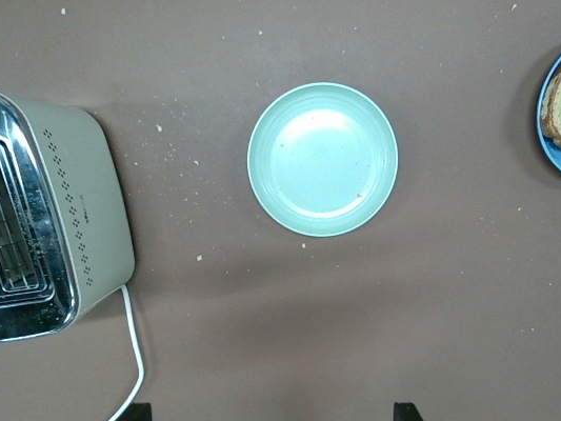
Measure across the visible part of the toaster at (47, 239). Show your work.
Physical size ~ 24.5 cm
Endpoints: (47, 103), (47, 334)
Size in the image = 334 - 103 = 231 px
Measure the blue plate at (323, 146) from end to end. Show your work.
Physical size ~ 19.8 cm
Endpoints: (322, 83), (322, 236)
Size in the image = 236 - 83 = 153 px
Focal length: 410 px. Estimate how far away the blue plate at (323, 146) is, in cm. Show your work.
Depth = focal length * physical size / size in the image = 410 * 19.8 / 153 = 53.1 cm
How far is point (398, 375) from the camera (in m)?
0.638
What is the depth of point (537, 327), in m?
0.622
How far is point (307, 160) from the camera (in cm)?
55.2
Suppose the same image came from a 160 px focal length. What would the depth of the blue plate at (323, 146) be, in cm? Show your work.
Depth = focal length * physical size / size in the image = 160 * 19.8 / 153 = 20.7 cm
